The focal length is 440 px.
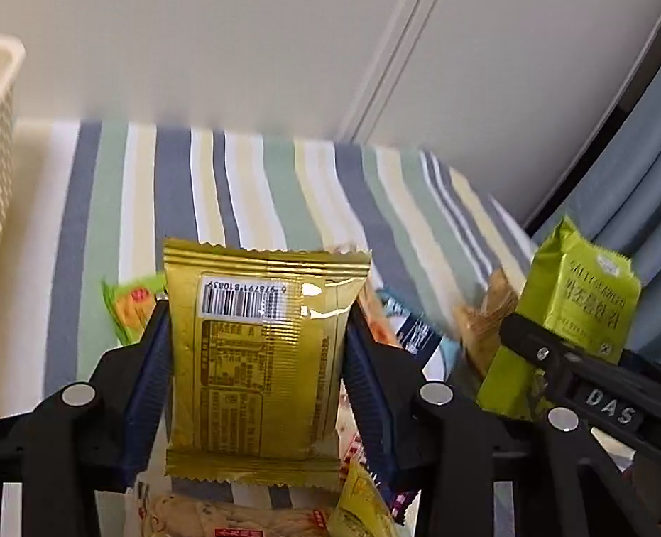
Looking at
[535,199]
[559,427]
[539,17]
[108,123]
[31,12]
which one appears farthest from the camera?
[535,199]

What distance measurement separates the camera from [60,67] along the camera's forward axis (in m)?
0.252

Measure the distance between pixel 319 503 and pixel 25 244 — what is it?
0.719 ft

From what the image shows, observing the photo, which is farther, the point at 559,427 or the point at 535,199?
the point at 535,199

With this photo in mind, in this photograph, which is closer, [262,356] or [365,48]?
[262,356]

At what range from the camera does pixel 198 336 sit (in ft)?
0.354

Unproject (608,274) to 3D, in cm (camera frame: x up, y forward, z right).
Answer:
(-0.9, 19.6, 14.6)

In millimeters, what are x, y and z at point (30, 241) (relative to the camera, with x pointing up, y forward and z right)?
(11, 219, -179)

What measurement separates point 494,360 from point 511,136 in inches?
14.34

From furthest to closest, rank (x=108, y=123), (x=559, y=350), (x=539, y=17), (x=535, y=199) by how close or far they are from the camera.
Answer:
1. (x=535, y=199)
2. (x=539, y=17)
3. (x=108, y=123)
4. (x=559, y=350)

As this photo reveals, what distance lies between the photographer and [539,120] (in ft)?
1.591

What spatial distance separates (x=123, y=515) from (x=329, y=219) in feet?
0.839

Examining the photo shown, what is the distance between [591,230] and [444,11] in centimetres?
35.0

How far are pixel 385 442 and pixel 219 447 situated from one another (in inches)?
2.28

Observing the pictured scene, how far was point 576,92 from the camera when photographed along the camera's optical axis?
46.9 cm

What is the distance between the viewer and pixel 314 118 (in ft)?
1.231

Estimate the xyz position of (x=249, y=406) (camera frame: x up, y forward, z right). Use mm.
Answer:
(-38, 113, -21)

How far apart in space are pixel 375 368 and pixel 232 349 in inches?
1.47

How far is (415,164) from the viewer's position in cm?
44.0

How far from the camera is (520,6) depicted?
34.2 centimetres

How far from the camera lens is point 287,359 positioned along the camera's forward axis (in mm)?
112

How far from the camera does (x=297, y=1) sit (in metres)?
0.282

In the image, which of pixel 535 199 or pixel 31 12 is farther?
pixel 535 199
